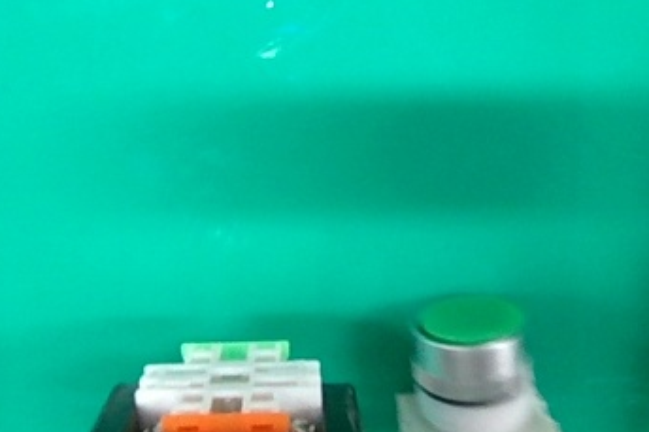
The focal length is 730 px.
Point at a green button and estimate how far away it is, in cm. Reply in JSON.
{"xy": [461, 319], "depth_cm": 18.0}
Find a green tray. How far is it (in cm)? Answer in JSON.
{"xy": [80, 68], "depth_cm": 18.0}
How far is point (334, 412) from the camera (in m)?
0.145
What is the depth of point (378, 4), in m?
0.174
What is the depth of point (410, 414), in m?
0.186
